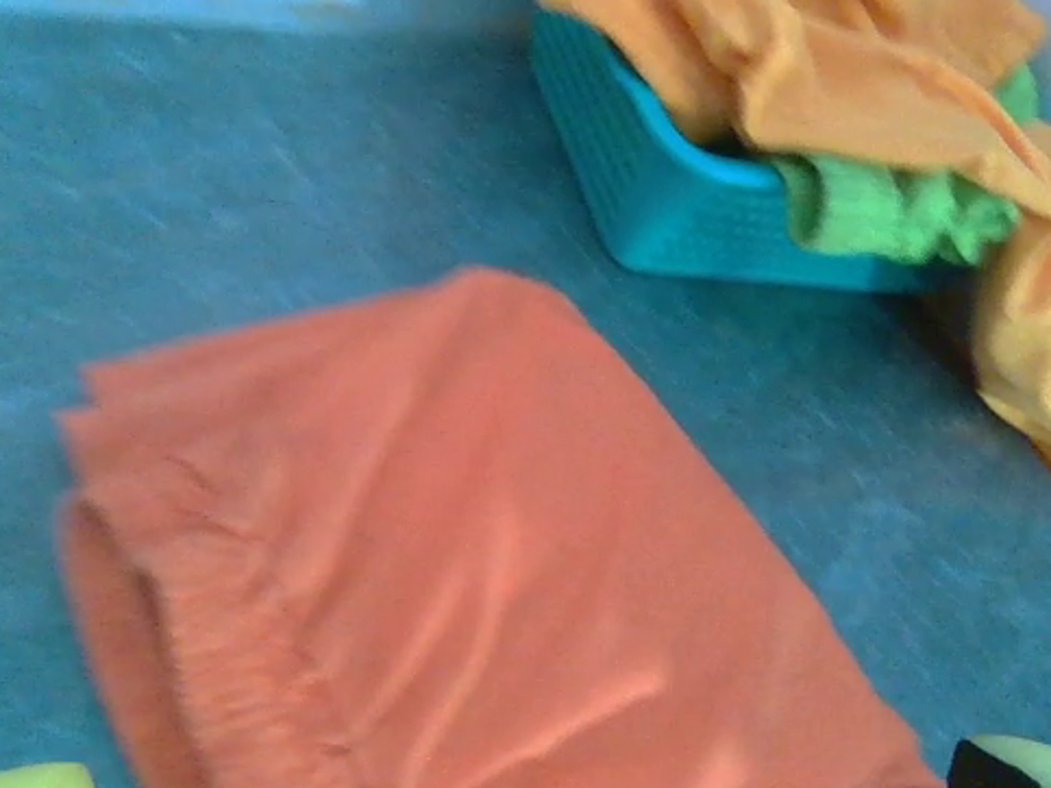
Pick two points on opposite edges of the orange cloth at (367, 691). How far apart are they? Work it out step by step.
Real size ≈ 27.8 cm
Opposite edges: (129, 753), (800, 581)
Size in pixels = √((800 − 129)² + (753 − 581)²) = 693 px
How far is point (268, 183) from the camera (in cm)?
43.5
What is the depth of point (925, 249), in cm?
43.3
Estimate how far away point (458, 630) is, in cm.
29.3
